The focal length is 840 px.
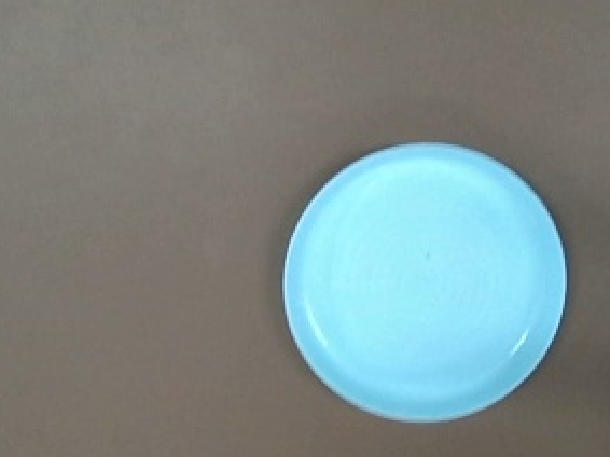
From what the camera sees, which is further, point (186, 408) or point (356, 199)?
point (186, 408)

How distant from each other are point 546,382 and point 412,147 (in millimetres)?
189

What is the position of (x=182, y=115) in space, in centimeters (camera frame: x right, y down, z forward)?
(-8.2, -7.5, 57.3)

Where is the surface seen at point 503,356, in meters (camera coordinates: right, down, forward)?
(0.136, 0.088, 0.563)

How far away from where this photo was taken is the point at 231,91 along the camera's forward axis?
56.8 centimetres

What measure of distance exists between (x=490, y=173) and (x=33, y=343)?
342 millimetres

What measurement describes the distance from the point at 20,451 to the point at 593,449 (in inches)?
16.43

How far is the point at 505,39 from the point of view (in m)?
0.550

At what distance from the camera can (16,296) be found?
597 millimetres

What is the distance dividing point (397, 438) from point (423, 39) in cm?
27.5

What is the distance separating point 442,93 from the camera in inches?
21.95

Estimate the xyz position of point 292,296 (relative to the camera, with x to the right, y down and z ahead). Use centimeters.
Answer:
(-0.9, 4.6, 56.5)

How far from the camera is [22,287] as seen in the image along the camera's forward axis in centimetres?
59.5

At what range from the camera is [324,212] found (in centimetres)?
56.0

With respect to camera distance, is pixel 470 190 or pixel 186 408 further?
pixel 186 408

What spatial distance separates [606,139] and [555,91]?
4.7 cm

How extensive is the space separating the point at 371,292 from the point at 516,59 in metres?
0.179

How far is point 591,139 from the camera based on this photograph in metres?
0.553

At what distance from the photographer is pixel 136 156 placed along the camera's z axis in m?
0.578

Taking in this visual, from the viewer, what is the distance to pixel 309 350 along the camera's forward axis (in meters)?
0.568
